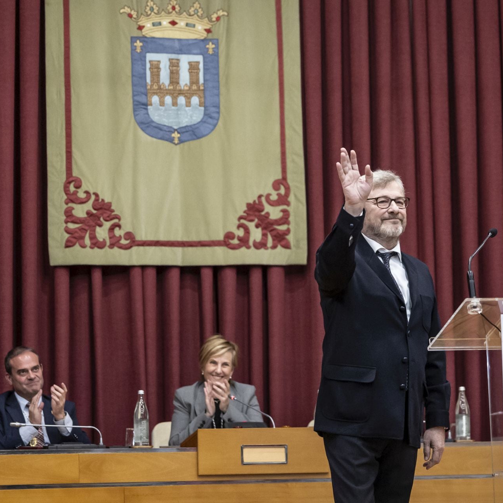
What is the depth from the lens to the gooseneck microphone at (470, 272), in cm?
526.9
